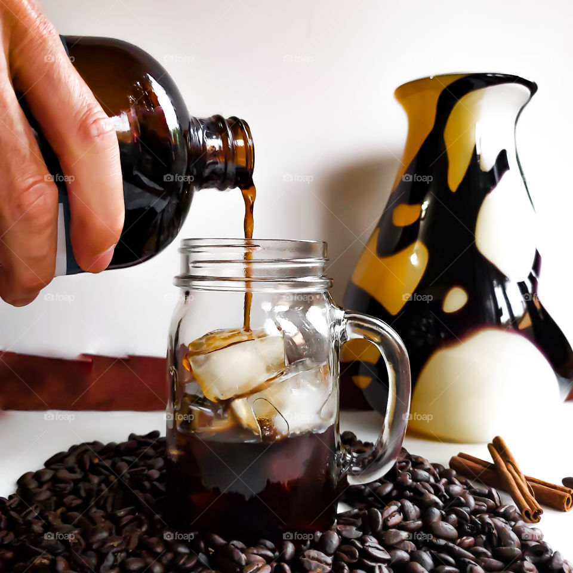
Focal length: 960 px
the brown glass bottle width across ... 88 millimeters.
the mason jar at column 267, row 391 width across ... 101 millimeters.
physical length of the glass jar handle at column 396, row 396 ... 69 millimeters.
